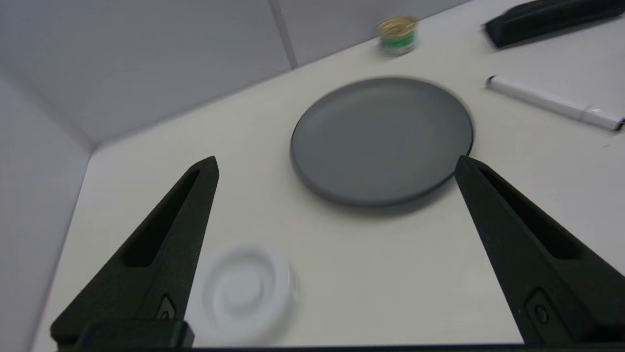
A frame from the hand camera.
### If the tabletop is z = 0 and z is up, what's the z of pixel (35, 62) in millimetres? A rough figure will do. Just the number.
159

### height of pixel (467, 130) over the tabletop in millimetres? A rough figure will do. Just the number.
21

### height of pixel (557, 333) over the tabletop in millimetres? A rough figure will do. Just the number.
209

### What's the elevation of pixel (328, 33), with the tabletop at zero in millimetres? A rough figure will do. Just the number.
38

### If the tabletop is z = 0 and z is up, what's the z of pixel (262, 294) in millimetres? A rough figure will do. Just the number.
17

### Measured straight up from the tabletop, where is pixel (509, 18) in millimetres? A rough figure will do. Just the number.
34

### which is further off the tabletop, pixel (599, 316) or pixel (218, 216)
pixel (599, 316)

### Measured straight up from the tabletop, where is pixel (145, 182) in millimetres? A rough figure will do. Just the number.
0

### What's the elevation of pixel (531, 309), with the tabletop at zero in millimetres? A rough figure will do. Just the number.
204

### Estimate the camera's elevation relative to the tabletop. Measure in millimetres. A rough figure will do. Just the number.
296

